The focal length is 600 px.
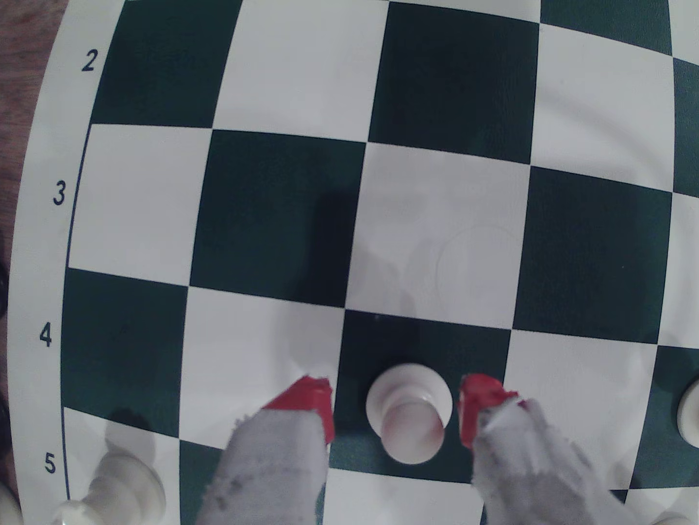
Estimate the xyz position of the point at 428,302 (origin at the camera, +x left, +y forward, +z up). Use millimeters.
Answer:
(-17, 130, -9)

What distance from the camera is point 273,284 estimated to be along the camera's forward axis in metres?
0.13

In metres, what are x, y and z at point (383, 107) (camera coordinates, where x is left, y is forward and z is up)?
(-0.007, 0.132, 0.035)

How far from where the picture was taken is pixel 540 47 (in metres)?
0.13

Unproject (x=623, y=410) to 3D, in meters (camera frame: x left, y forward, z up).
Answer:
(-0.064, 0.126, -0.035)

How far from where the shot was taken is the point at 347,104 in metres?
0.13

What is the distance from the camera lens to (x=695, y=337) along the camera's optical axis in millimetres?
125

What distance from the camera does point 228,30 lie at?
136 millimetres

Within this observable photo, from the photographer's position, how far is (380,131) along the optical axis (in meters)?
0.13

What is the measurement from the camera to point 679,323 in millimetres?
125

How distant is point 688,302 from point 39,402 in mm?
171

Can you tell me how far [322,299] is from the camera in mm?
132

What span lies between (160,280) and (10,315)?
0.05m

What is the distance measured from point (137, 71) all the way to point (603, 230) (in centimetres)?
12.2

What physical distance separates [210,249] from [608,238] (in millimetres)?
91

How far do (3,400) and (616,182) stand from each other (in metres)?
0.18

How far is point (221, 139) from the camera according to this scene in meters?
0.14

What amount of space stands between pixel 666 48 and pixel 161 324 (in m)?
0.14
